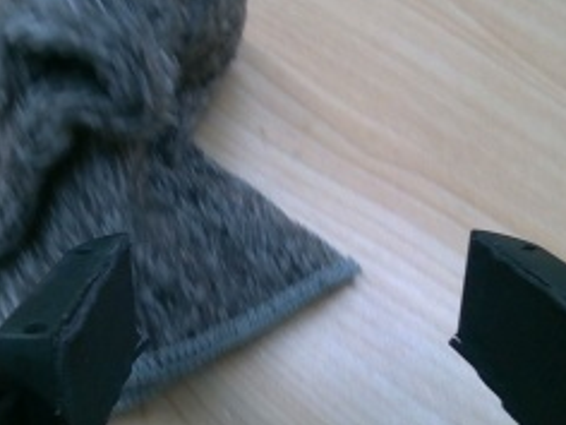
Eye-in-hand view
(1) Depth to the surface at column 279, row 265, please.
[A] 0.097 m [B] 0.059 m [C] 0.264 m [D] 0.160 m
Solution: D
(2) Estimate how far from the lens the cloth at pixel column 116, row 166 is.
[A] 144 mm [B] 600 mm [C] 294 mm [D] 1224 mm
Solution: A
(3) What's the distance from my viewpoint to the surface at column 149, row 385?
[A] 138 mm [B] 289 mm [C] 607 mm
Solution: A
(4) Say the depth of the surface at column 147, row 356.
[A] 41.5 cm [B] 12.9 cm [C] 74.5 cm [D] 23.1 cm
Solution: B
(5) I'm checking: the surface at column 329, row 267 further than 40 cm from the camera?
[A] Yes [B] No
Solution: B
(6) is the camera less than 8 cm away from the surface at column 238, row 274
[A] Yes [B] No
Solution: B
